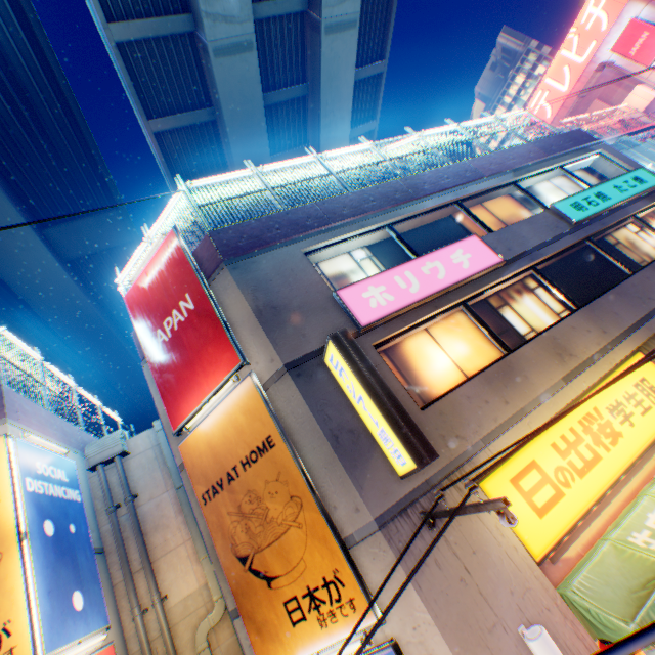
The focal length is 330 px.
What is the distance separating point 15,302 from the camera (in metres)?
20.2

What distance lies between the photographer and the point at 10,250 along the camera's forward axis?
53.9 ft

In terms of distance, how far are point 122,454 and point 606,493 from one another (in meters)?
12.6

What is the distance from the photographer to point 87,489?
9.80 metres

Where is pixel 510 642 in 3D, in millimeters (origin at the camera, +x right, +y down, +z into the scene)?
(2477, 4268, 4441)

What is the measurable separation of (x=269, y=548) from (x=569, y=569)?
4.91 metres

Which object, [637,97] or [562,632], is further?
[637,97]

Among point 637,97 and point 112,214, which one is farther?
point 637,97

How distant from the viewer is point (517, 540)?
202 inches

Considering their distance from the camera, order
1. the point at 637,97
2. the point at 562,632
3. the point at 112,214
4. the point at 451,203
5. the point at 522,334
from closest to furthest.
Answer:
the point at 562,632 → the point at 522,334 → the point at 451,203 → the point at 112,214 → the point at 637,97

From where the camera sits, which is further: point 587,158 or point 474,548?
point 587,158

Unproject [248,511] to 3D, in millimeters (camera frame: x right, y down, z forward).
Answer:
(-1468, 3401, 6062)

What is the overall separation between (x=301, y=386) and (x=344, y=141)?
19420 mm

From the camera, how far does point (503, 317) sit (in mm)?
8492

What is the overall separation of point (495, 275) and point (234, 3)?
1463cm

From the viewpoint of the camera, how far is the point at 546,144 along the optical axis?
41.7 feet

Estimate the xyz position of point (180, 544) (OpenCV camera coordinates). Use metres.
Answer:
(-4.30, 6.37, 9.59)

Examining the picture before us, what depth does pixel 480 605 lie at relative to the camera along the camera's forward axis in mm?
4621

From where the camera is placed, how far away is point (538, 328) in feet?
27.6

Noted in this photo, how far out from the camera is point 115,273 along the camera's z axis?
73.9 ft

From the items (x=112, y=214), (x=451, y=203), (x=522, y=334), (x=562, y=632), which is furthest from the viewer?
(x=112, y=214)

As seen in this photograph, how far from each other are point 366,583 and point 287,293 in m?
5.40

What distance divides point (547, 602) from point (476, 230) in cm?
907
